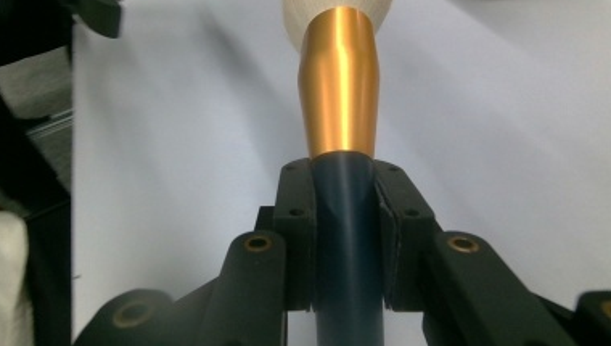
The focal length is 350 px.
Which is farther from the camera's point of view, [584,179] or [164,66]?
[164,66]

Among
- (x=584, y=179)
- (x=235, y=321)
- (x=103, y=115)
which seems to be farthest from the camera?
(x=103, y=115)

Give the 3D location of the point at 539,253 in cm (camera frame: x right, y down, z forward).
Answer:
(10.5, 3.6, 15.6)

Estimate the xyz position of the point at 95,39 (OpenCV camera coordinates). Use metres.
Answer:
(-0.182, -0.116, 0.300)

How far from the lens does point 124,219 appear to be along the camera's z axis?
0.194m

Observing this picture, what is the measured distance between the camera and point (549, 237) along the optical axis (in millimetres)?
160

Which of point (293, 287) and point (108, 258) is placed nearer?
point (293, 287)

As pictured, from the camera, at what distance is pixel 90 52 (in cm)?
29.0

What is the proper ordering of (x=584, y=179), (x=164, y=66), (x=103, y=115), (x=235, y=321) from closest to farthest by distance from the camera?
(x=235, y=321) → (x=584, y=179) → (x=103, y=115) → (x=164, y=66)

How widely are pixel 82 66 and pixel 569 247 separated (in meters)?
0.344

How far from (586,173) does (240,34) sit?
24.5cm

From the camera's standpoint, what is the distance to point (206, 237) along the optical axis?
0.596 feet

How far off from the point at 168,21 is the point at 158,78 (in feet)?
0.243

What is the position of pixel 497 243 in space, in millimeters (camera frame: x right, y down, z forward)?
(89, 33, 161)

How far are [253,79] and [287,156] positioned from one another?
7.4 cm

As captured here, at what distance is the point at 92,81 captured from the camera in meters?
0.267

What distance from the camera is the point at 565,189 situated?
0.172 meters

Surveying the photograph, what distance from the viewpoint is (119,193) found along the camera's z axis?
20.4cm

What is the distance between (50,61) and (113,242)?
1.967m

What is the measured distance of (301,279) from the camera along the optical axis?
72mm

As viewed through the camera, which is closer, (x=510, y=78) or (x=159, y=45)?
(x=510, y=78)

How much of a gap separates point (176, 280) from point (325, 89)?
129mm

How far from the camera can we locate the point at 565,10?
24.7 centimetres
